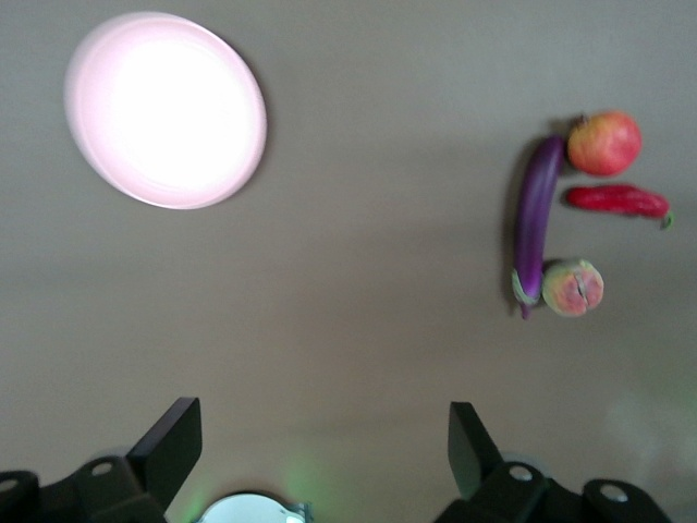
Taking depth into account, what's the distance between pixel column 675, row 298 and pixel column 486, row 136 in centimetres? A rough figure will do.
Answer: 42 cm
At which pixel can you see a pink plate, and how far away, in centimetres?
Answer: column 164, row 109, 47 cm
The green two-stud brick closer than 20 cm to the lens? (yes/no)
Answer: Not in frame
